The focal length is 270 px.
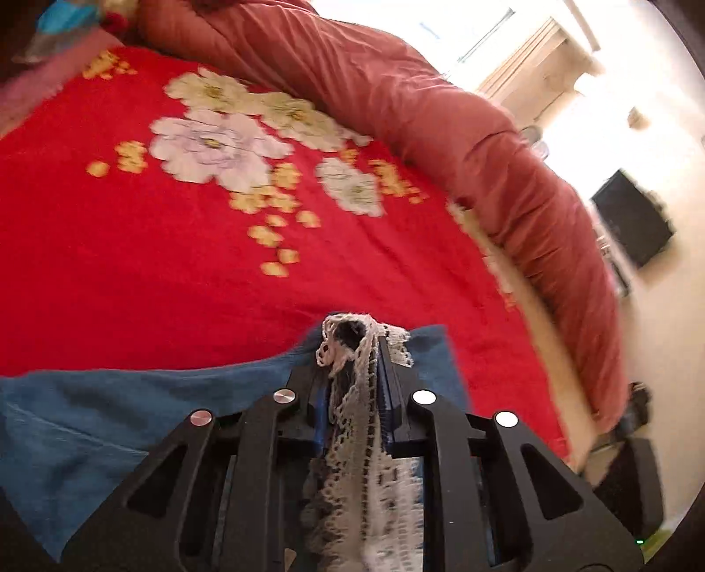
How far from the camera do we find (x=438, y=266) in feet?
1.206

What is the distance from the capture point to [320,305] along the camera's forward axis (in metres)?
0.201

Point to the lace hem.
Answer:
[353,423]

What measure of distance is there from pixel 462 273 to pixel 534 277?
0.460 meters

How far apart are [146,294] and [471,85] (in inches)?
124.88

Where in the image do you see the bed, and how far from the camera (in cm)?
[441,110], 47.6 cm

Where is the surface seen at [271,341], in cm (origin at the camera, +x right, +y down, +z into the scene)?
(-5.0, 3.7, 16.0)

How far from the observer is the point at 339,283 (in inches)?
8.95

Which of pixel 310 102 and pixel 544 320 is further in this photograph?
pixel 544 320

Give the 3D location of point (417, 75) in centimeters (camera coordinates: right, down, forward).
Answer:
(15.5, -49.0, 49.8)

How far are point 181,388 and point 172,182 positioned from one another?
0.165m

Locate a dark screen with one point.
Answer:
(635, 220)

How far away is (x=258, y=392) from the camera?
0.415 feet

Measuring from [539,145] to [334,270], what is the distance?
3278mm

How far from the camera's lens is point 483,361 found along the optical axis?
291 millimetres

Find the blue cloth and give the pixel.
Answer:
(88,423)

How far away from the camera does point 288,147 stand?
302 mm

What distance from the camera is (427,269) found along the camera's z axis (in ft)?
1.133

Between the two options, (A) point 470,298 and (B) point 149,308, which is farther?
(A) point 470,298

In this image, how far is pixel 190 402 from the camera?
0.104 m

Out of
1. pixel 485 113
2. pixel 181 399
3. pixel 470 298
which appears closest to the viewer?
pixel 181 399
